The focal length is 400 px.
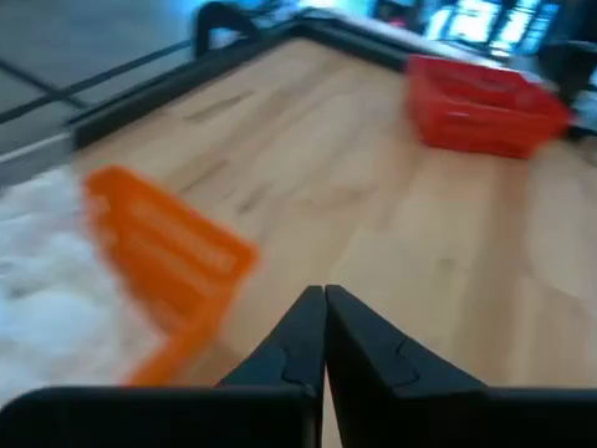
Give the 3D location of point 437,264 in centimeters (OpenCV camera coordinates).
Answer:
(10.5, 3.1, 30.7)

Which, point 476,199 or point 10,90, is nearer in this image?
point 476,199

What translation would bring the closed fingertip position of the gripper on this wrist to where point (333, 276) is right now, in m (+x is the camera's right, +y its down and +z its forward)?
(0.016, 0.017, 0.172)

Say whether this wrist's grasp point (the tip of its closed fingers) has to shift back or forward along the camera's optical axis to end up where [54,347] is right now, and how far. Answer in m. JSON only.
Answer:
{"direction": "forward", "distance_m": 0.053}

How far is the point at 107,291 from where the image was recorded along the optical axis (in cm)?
19.2

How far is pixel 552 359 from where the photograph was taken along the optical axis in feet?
0.86

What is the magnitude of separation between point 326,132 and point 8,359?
33.4 centimetres

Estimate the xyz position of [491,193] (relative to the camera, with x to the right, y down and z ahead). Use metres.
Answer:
(0.185, -0.029, 0.388)

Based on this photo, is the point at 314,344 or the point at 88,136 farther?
the point at 88,136

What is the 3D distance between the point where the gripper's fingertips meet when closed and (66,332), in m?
0.13

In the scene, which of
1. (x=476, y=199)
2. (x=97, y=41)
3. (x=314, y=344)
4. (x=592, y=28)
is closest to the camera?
(x=314, y=344)

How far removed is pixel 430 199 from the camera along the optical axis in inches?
14.35

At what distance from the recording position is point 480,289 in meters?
0.30

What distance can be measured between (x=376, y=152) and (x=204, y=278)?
9.44 inches

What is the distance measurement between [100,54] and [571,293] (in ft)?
8.56

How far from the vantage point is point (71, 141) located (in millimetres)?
324

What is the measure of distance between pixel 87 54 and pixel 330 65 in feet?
7.39

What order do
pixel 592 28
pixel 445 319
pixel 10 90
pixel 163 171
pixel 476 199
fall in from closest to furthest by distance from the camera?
1. pixel 445 319
2. pixel 163 171
3. pixel 476 199
4. pixel 592 28
5. pixel 10 90

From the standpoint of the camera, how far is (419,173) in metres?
0.39

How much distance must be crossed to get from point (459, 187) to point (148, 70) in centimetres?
227.2

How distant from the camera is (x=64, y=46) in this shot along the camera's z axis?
7.473 ft

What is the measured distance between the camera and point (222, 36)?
20.75 inches

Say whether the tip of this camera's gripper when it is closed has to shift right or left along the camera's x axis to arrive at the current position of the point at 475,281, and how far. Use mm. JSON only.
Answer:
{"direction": "right", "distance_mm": 124}

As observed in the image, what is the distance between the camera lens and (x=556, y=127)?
1.355 feet

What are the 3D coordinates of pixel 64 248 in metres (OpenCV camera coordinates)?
(-0.111, 0.012, 0.188)

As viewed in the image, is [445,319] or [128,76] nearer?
[445,319]

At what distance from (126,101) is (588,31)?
49.2cm
